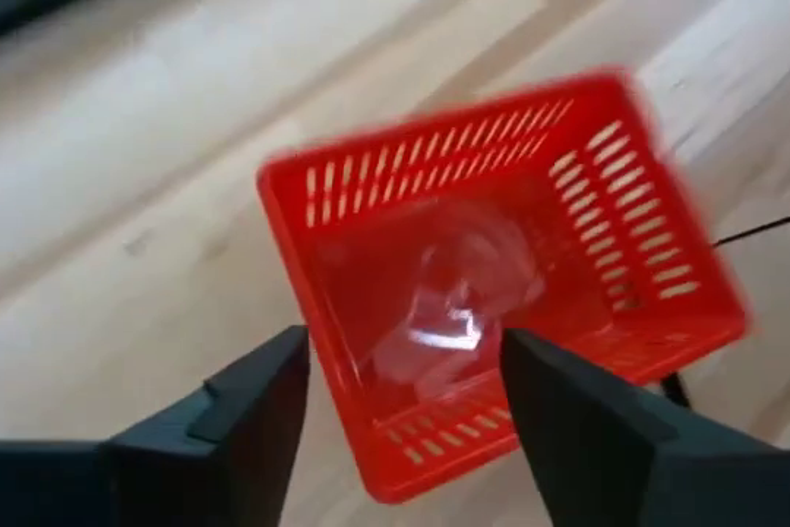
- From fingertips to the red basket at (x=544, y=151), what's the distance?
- 6.2 inches
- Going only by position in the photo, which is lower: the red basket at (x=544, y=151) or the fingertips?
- the fingertips
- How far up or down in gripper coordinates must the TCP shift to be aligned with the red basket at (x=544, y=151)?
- up 1.2 inches
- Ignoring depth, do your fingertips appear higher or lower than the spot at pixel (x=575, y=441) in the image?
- higher
